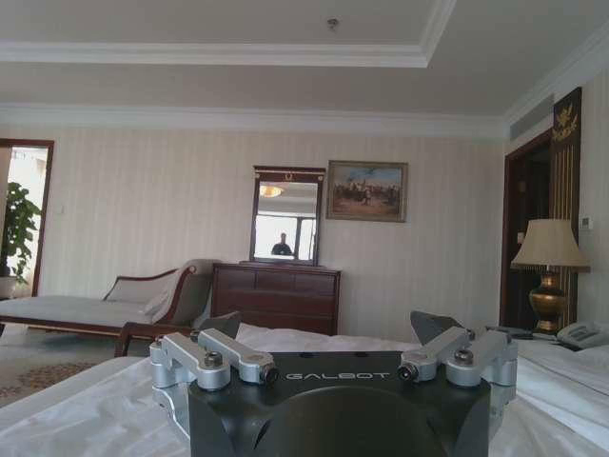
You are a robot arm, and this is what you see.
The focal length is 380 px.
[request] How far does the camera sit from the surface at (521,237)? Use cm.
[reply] 344.3 centimeters.
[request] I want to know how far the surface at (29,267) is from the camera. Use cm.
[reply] I'd say 459.5 centimeters.
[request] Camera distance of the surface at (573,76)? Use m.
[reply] Depth: 2.630 meters.
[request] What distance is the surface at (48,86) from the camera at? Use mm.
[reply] 3644 millimeters, roughly.
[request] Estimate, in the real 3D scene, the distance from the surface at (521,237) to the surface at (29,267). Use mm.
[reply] They're about 5548 millimeters apart.
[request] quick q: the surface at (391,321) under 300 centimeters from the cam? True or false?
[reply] false
